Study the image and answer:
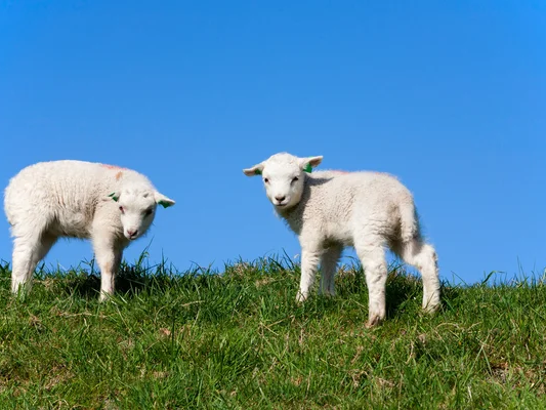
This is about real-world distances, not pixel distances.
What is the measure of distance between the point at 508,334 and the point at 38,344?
4394 mm

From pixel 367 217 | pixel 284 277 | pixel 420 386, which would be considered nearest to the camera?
pixel 420 386

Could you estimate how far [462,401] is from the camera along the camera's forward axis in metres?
6.15

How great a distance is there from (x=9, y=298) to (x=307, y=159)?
12.1 ft

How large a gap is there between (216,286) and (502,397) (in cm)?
368

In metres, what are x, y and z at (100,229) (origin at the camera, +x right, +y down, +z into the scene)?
(-2.03, 0.28, 9.40)

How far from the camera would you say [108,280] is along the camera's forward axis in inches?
367

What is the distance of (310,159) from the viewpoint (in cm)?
899

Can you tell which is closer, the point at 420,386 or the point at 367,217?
the point at 420,386

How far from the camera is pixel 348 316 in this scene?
8.19 meters

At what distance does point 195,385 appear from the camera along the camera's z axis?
259 inches

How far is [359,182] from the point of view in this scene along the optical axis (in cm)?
853

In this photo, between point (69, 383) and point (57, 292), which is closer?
point (69, 383)

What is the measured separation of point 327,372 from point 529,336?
1.99m

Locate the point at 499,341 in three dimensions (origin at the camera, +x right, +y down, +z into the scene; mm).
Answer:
(2059, 1244, 7268)

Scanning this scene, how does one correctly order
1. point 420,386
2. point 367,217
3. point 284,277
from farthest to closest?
point 284,277, point 367,217, point 420,386

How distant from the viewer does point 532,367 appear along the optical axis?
6906 mm

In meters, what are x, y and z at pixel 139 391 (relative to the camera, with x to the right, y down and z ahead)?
(-1.08, 1.50, 6.45)

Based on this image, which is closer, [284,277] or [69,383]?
[69,383]

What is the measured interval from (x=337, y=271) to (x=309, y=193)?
1296mm

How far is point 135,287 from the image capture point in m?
9.48

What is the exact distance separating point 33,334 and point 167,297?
140cm

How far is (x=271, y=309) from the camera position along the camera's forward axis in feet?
26.7
